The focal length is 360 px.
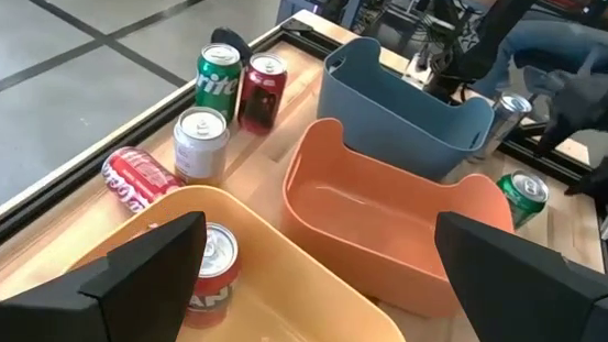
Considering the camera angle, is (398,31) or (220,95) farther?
(398,31)

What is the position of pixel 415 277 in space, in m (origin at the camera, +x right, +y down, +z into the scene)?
(0.115, 0.111, 0.374)

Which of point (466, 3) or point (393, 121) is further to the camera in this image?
point (466, 3)

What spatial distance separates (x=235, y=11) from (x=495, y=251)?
2.804 metres

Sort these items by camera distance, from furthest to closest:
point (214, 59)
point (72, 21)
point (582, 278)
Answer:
point (72, 21)
point (214, 59)
point (582, 278)

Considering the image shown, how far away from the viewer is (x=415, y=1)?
234.2 cm

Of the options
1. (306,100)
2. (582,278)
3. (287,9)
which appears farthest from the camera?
(287,9)

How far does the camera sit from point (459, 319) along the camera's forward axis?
1.542ft

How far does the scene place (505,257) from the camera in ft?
0.259

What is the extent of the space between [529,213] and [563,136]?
0.370 feet

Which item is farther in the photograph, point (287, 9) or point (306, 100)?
point (287, 9)

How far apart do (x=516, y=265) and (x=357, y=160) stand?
1.460 ft

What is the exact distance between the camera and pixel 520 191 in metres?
0.494

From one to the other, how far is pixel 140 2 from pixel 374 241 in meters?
2.524

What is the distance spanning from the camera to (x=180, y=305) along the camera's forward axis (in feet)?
0.291

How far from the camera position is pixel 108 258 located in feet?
0.234

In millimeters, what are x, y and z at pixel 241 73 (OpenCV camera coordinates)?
(-94, -146, 528)

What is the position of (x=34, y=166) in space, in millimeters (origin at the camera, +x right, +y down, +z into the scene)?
(-1088, -18, 1394)

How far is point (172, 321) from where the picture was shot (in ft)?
0.275

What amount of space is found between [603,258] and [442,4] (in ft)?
6.982

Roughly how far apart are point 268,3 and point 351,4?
4.130 feet

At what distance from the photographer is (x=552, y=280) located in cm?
6.7

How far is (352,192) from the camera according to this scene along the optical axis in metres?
0.558
